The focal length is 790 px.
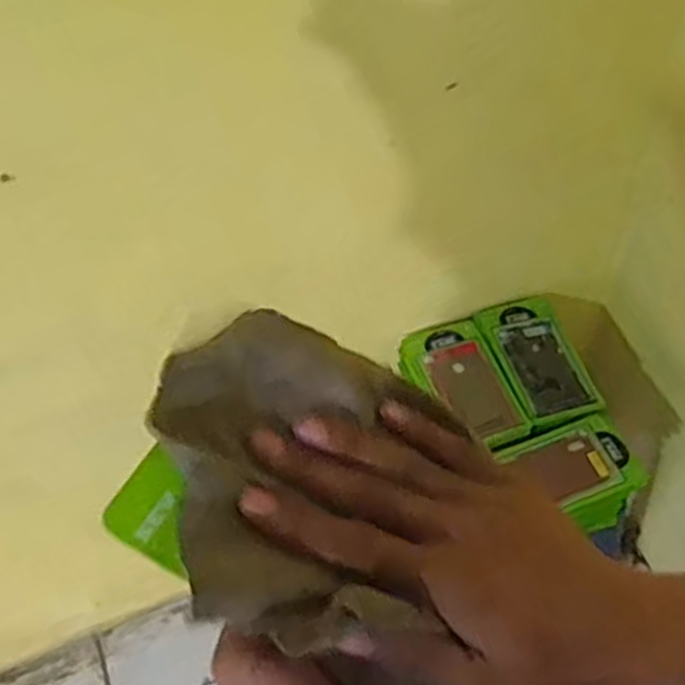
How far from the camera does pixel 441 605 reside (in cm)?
30.8

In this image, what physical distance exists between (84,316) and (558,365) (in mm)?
608

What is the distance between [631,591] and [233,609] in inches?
6.30

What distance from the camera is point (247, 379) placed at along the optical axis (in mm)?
349

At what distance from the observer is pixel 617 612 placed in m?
0.30

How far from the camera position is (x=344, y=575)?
12.26 inches

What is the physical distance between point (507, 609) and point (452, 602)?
22 mm

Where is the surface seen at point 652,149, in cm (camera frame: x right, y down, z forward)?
(40.7, -24.8, 98.7)

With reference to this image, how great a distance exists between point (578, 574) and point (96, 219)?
0.63 meters

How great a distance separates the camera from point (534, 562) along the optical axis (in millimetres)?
311

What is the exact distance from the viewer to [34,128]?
2.387 feet

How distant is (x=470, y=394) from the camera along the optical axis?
1057 millimetres

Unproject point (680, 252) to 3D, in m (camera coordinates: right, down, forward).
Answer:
(0.459, -0.119, 1.013)

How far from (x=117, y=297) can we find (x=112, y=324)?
0.119 feet

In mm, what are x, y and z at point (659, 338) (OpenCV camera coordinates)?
(480, -5, 1127)

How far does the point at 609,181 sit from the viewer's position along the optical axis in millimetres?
1075

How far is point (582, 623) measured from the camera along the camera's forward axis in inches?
11.75
